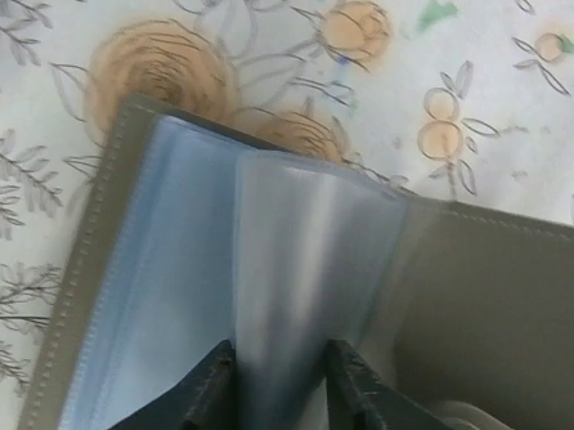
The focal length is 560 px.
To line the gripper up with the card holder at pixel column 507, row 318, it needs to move 4.7 centimeters right.
